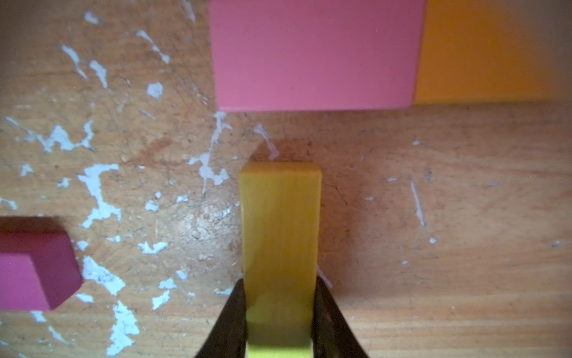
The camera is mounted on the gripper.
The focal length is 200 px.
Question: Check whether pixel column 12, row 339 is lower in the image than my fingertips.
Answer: yes

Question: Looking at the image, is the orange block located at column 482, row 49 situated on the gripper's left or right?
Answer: right

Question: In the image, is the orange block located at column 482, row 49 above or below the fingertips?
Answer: above

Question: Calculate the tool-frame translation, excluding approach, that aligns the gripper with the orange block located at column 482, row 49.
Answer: right by 5.8 cm / up by 9.2 cm

